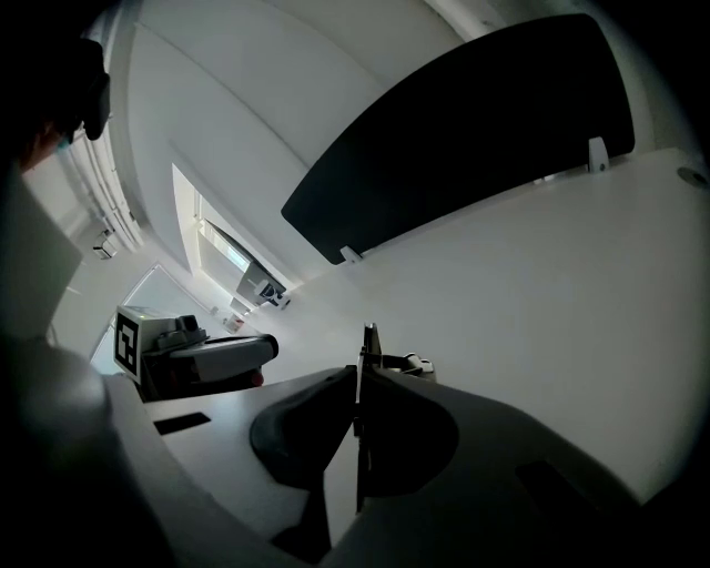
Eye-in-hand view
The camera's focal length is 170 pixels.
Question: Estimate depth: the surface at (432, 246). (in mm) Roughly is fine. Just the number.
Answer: 309

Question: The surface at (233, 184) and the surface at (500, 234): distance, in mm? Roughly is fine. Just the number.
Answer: 896

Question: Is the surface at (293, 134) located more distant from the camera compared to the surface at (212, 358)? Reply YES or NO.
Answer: YES

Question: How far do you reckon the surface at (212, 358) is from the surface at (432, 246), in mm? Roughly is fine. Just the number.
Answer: 365

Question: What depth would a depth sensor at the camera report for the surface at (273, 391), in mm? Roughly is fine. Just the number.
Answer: 66

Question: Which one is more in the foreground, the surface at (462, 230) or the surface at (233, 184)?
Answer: surface at (462, 230)

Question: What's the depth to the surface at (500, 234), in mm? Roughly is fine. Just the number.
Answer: 208

